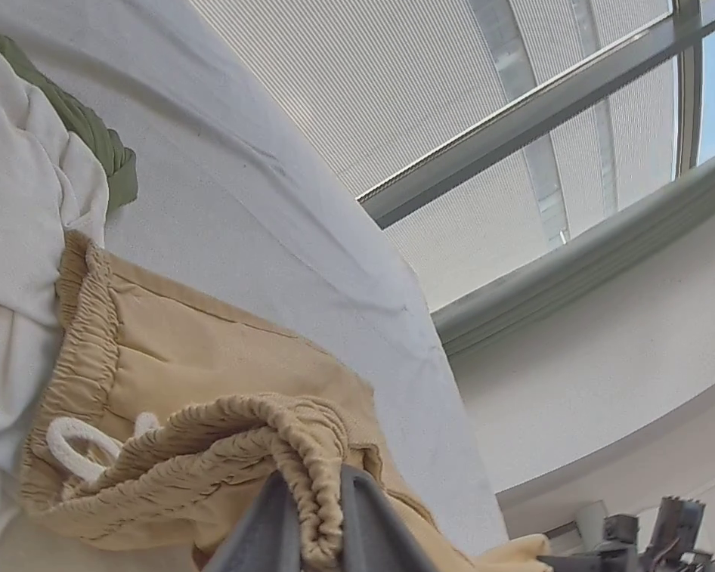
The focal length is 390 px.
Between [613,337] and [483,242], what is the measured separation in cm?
90.7

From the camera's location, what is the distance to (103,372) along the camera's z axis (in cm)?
17.1

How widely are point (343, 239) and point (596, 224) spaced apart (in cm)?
159.4

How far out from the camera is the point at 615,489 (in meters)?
1.970

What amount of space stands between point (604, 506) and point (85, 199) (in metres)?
2.488

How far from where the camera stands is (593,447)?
5.673 feet

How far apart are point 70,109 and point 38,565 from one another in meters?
0.288

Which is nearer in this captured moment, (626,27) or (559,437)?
(626,27)

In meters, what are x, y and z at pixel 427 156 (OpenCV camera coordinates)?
(0.281, -0.503, 1.486)

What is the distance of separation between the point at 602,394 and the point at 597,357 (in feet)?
0.627

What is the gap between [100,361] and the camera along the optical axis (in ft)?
0.565

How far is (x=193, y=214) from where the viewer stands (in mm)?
378

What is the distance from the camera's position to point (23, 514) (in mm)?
128

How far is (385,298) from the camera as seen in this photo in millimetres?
951

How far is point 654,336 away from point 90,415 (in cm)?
232.0

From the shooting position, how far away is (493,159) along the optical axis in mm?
1402

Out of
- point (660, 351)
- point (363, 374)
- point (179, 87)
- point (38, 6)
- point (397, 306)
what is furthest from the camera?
point (660, 351)

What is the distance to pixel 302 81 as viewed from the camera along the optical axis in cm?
114.7

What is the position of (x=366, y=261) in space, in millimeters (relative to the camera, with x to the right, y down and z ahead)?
(23, -63, 985)

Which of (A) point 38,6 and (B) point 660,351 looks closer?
(A) point 38,6

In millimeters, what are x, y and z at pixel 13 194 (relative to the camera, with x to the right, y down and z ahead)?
(-171, -45, 148)

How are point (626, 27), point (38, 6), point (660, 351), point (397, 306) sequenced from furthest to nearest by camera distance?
point (660, 351), point (626, 27), point (397, 306), point (38, 6)

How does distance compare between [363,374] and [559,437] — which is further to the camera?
[559,437]
